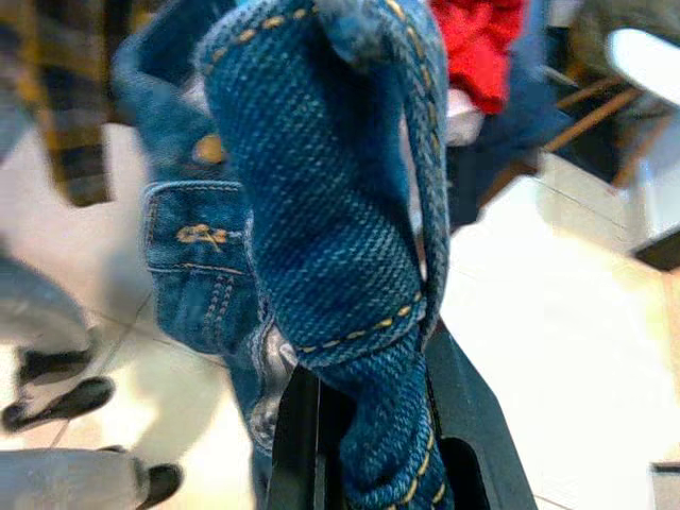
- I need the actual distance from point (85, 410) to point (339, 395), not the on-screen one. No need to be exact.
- 0.88 m
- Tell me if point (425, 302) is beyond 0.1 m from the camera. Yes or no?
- no
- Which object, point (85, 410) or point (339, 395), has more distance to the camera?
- point (85, 410)
